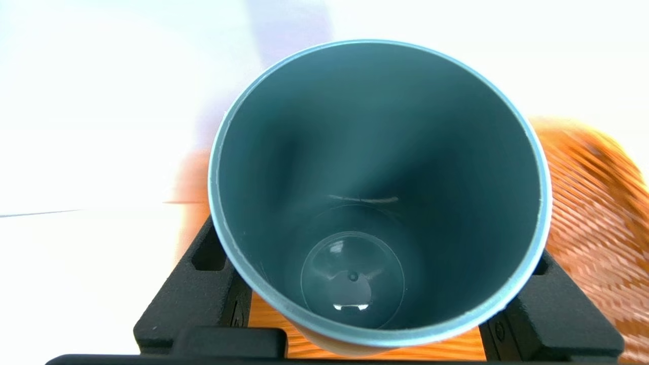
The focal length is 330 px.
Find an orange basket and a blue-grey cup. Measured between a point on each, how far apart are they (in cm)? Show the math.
Orange basket: pixel (598, 203), depth ≈ 26.4 cm
Blue-grey cup: pixel (380, 178), depth ≈ 14.3 cm
Offset across the image ≈ 19.8 cm
Depth offset = 26.4 − 14.3 = 12.1 cm
Distance = √(offset across the image² + depth offset²) = √(19.8² + 12.1²) = 23.2 cm
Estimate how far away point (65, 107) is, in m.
0.366
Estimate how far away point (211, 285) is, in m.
0.077
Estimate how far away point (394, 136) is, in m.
0.121
